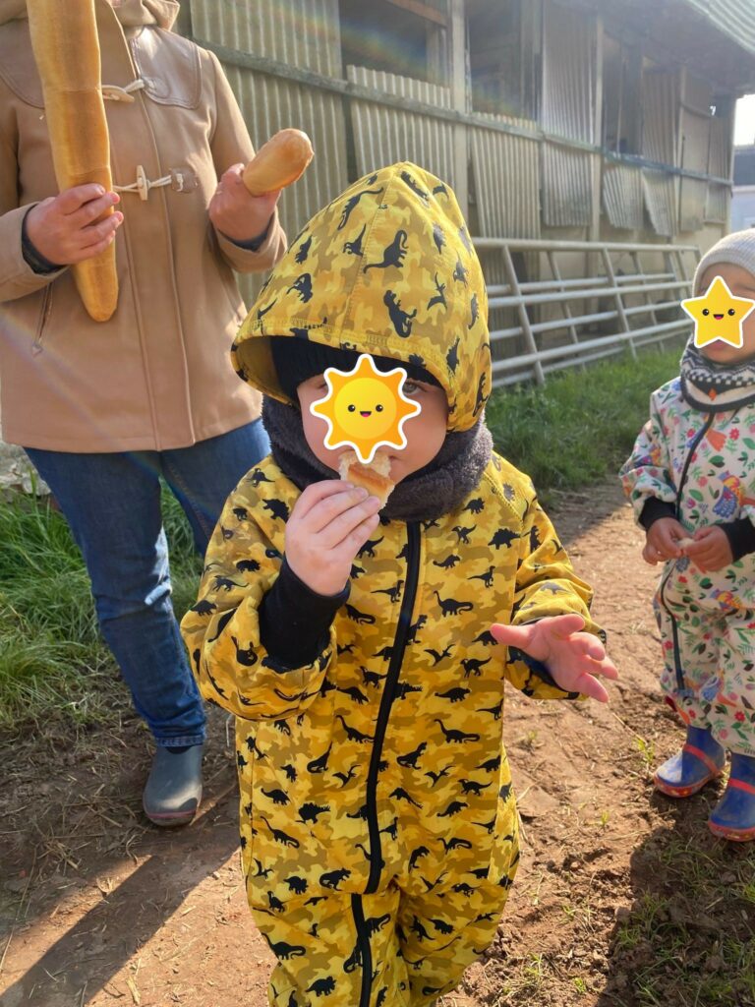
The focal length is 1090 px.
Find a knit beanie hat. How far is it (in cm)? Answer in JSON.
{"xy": [324, 358], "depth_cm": 95.9}
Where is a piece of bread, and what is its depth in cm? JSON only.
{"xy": [278, 162], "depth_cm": 121.1}
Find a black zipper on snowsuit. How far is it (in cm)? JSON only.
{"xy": [388, 699], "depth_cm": 103.1}
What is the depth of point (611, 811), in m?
1.550
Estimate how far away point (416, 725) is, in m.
1.050
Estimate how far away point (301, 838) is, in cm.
103.6
